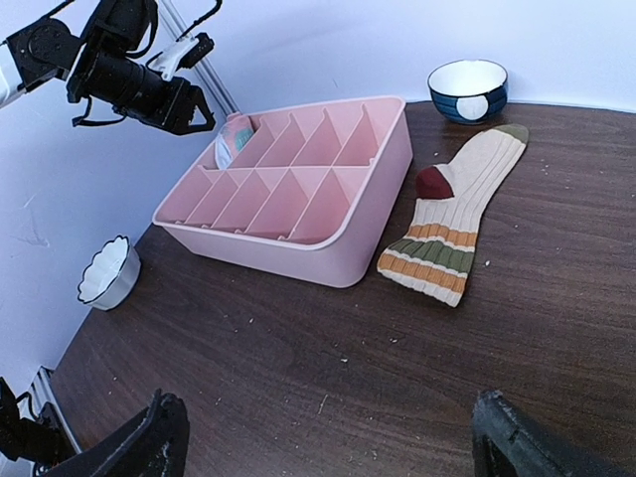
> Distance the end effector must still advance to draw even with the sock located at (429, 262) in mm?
Looks like 196mm.
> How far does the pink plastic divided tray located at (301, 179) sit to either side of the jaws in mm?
I'd say 28mm left.
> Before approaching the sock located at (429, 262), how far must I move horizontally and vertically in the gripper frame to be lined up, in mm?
It's 93mm right and 52mm down.
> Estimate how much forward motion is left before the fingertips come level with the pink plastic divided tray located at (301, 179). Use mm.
322mm or so.
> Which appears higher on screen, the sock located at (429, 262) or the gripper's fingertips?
In the camera image, the sock located at (429, 262) appears higher than the gripper's fingertips.
